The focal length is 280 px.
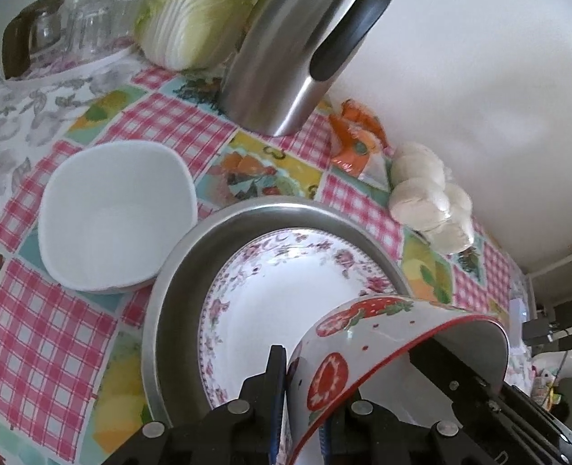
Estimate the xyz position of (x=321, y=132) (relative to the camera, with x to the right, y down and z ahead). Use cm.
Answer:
(4.9, -14.5, 38.1)

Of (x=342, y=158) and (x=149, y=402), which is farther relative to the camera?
(x=342, y=158)

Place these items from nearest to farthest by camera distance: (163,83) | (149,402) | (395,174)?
1. (149,402)
2. (163,83)
3. (395,174)

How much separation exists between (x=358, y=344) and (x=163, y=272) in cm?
11.2

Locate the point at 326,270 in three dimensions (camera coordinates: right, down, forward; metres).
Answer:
(0.034, 0.031, 0.228)

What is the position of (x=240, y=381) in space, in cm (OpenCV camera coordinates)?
(-3.1, 9.6, 16.1)

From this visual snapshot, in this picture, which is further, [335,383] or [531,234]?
[531,234]

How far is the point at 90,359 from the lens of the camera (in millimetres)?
150

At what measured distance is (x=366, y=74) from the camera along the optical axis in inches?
15.85

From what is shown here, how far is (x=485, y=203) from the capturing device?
50.7cm

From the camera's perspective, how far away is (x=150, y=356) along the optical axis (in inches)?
4.65

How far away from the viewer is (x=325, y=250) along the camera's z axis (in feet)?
0.73

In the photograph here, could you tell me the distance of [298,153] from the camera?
0.34 metres

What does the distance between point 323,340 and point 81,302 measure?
7.24 inches

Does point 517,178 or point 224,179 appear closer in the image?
point 224,179

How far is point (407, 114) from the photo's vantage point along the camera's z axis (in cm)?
43.6

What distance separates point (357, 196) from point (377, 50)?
262mm

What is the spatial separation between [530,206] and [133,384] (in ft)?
2.49

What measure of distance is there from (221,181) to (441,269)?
317 millimetres

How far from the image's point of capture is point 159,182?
0.19 meters

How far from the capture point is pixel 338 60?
198 mm

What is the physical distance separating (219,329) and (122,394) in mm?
94

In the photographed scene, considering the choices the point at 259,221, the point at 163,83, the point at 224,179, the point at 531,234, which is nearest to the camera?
the point at 259,221
